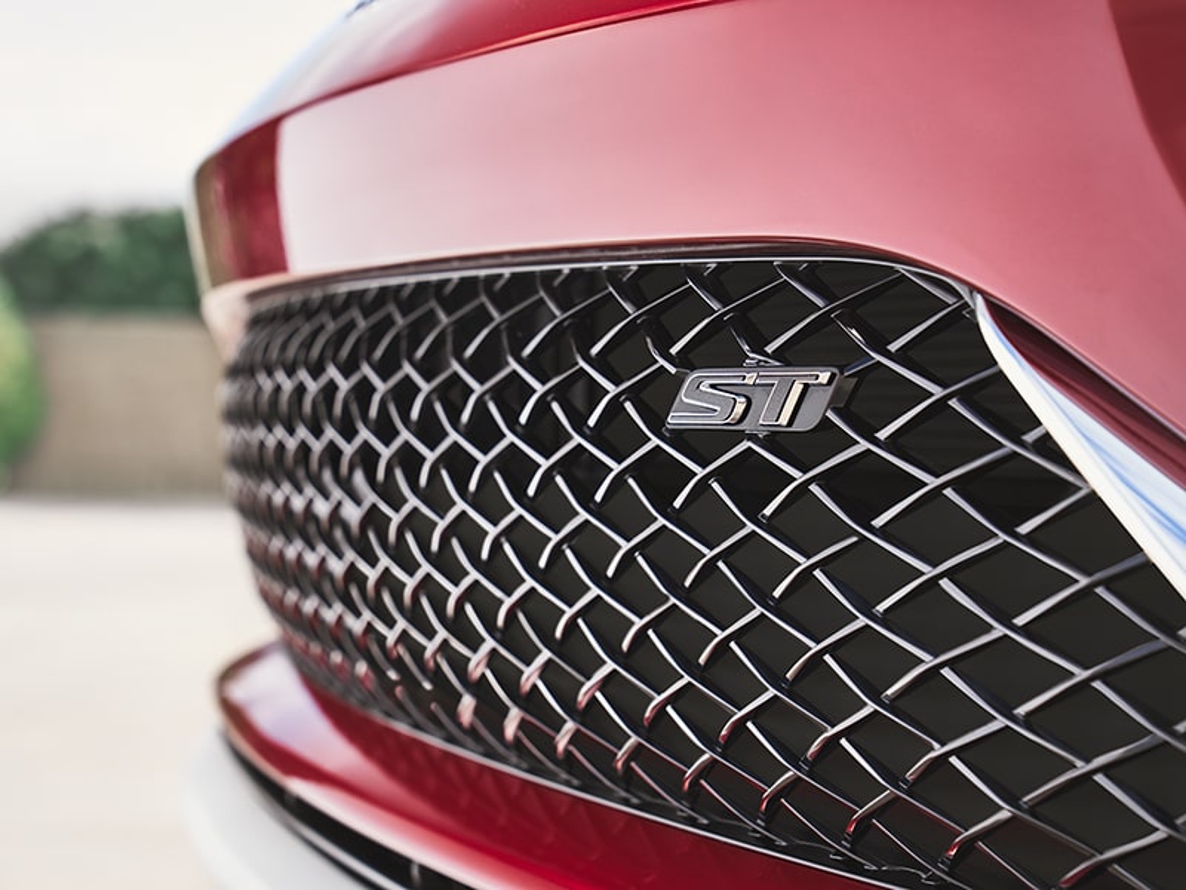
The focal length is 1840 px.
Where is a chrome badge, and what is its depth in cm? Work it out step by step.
Location: (756, 399)
Edges: (672, 405), (848, 392)
Size in the image = √((848 − 672)² + (405 − 392)²) = 176 px
Actual size ≈ 7.5 cm
Distance = focal length × actual size / size in the image = 1840 × 7.5 / 176 = 78.4 cm
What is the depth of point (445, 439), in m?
0.950
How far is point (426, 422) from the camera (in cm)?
96.6
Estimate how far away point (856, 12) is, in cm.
71.6
